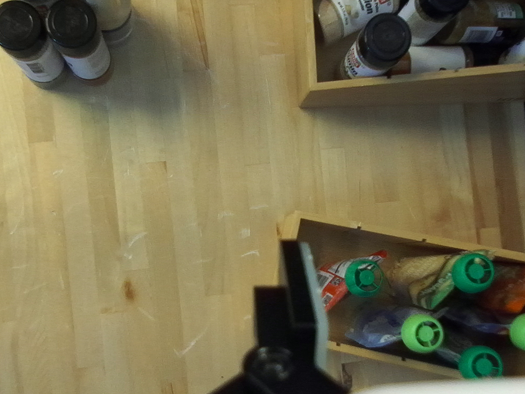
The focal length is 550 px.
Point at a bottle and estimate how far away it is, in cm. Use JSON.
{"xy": [16, 28], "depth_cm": 47.9}
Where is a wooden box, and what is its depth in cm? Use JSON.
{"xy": [498, 87], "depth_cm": 57.0}
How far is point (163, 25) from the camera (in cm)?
59.8
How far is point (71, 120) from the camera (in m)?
0.588
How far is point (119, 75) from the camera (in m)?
0.593
